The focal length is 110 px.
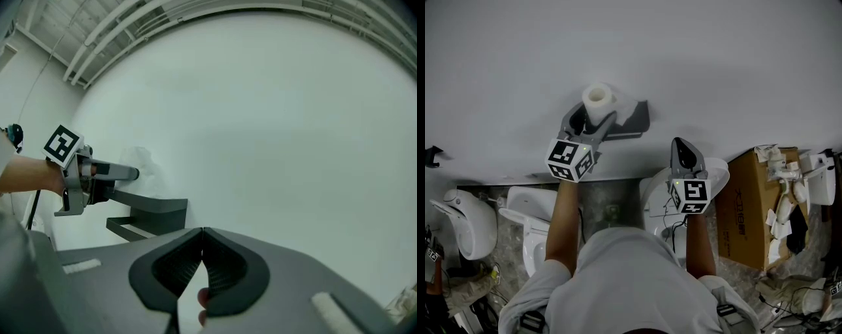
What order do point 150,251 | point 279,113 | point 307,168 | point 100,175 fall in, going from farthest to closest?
1. point 279,113
2. point 307,168
3. point 100,175
4. point 150,251

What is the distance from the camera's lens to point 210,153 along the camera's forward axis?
26.0cm

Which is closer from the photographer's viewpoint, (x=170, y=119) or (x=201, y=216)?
(x=201, y=216)

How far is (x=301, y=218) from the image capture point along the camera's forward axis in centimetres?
18.8

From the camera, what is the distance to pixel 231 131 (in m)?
0.258

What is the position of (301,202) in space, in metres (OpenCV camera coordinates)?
(0.193, 0.071, 0.194)

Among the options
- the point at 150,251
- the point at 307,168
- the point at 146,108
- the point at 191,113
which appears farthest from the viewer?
the point at 146,108

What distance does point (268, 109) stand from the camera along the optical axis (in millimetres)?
244

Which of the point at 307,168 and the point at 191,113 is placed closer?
the point at 307,168

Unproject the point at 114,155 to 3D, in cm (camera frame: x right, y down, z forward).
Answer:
(-34.4, -4.9, 34.9)

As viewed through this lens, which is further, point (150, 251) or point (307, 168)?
point (307, 168)

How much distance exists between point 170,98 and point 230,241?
40.1cm

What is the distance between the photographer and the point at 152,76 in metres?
0.403

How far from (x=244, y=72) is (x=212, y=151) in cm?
26.8

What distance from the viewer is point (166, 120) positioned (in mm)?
313

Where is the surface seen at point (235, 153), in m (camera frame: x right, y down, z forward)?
(0.058, -0.028, 0.247)

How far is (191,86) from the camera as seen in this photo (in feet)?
1.055

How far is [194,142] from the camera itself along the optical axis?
0.903ft

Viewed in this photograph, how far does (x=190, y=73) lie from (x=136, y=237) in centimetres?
50.0

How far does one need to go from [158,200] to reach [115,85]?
0.793 meters

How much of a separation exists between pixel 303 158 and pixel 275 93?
0.178 m

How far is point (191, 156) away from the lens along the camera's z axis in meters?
0.270

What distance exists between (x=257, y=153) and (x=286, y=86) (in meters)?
0.217
